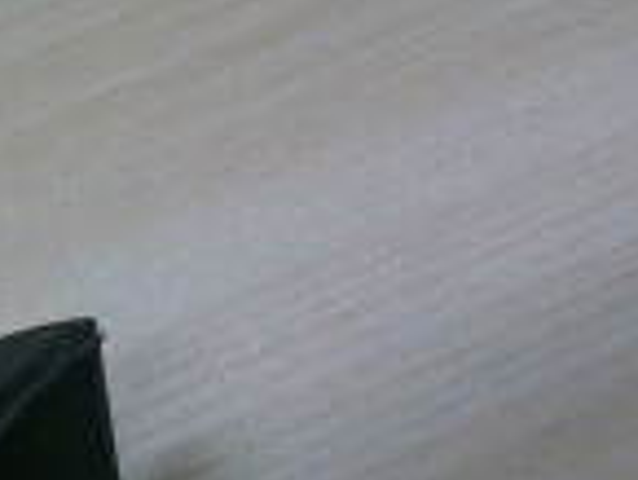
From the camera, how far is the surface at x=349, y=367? 10.6 cm.
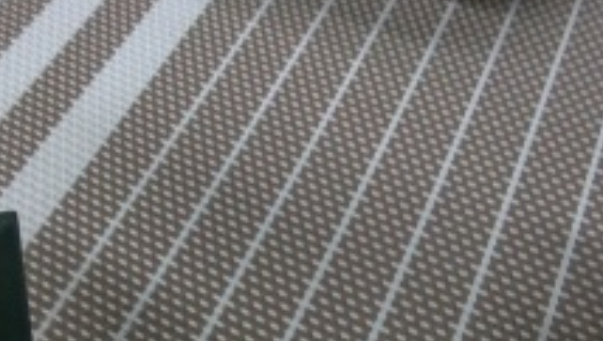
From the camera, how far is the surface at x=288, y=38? 13.6 cm.
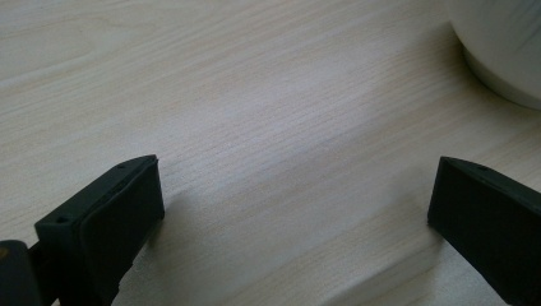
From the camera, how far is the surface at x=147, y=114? 11.6 cm.
